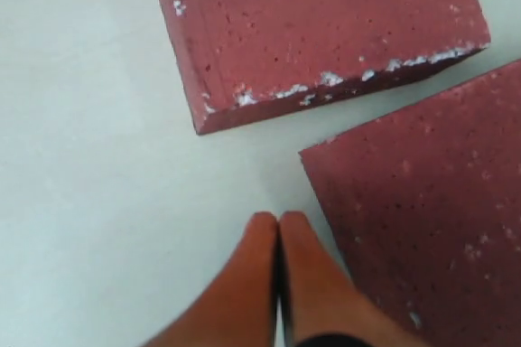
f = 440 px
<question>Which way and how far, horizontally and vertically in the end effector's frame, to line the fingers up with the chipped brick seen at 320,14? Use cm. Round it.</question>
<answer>Right: 2 centimeters and up: 5 centimeters.</answer>
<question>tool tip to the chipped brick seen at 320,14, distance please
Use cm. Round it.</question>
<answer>9 centimeters.</answer>
